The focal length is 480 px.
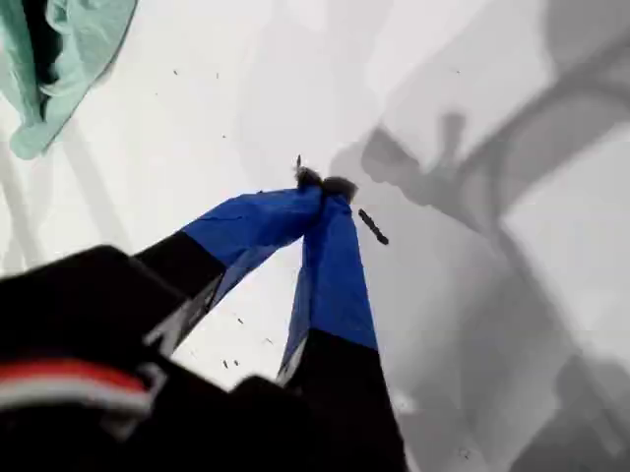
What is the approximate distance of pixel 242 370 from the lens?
24.0cm
